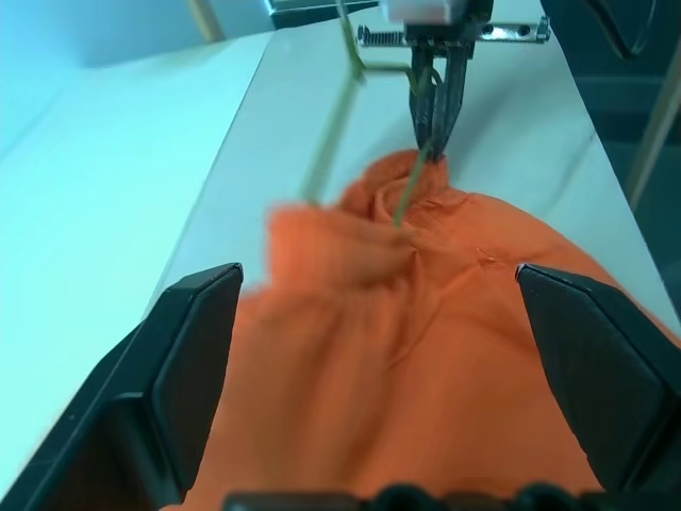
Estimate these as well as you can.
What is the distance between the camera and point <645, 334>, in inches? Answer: 2.7 in.
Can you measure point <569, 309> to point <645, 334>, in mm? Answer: 16 mm.
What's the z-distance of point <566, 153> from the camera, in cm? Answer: 33.4 cm.
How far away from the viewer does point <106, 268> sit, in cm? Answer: 40.0 cm.
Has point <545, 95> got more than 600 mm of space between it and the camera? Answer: No.
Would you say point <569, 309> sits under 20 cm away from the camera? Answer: Yes.
